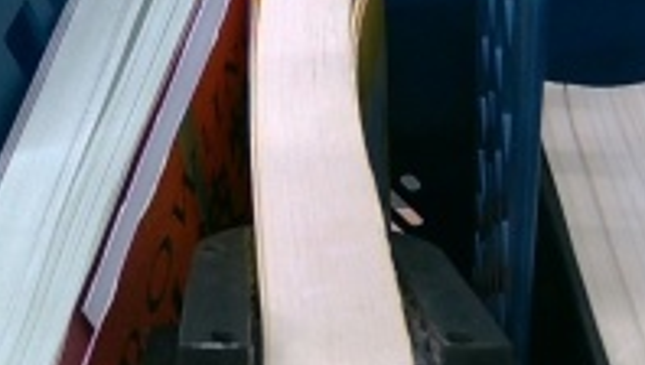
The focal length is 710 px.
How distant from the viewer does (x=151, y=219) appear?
99mm

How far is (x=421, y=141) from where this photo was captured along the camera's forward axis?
0.223m

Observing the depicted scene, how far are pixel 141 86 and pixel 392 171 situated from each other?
129 mm

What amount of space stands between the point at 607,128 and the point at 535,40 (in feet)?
0.193

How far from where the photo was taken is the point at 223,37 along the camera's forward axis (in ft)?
0.378

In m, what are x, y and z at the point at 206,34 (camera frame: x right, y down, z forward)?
(-0.019, -0.024, 0.117)

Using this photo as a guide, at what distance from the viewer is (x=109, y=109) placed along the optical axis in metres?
0.113

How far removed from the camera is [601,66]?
0.645 ft

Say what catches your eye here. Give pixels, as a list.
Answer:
- book (327, 177)

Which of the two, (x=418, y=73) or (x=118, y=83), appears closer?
(x=118, y=83)

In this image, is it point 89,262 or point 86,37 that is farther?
point 86,37

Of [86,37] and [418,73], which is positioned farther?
[418,73]

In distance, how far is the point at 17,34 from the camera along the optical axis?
0.119 meters

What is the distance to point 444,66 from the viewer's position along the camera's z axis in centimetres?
20.1

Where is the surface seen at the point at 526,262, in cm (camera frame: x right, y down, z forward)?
(2.9, 1.2, 10.6)

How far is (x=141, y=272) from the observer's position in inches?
3.46
